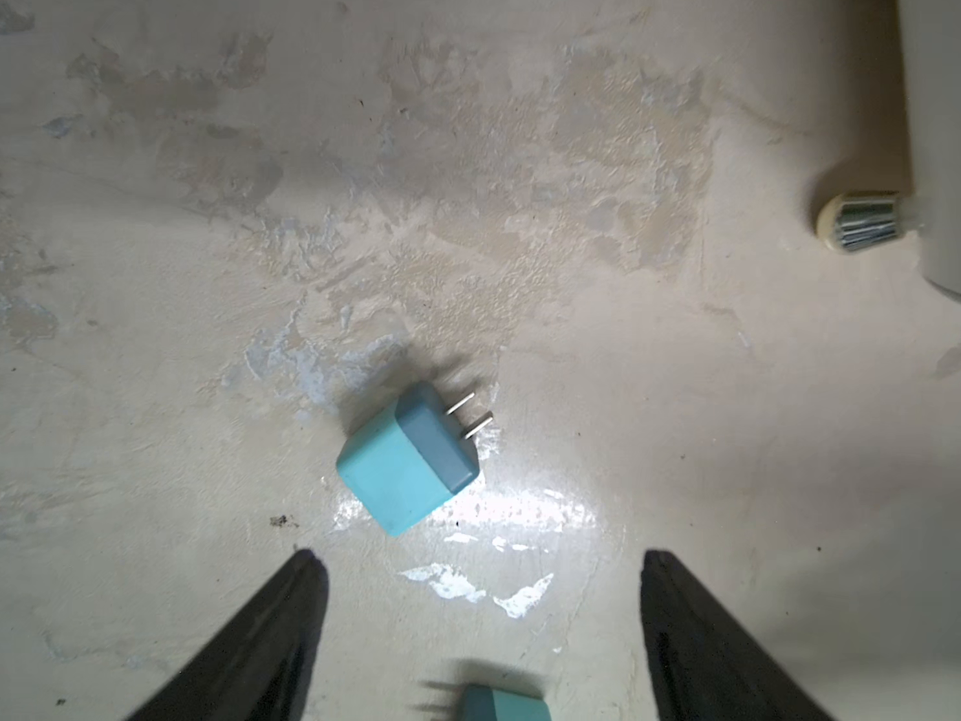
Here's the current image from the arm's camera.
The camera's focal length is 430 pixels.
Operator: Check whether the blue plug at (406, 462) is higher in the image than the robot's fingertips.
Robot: yes
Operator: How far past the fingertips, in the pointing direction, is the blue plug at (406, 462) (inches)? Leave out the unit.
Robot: 2.5
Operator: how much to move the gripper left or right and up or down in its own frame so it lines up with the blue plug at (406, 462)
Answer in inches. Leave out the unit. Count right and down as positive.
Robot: [-1.2, 1.2]
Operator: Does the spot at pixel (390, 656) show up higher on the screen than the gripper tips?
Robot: no
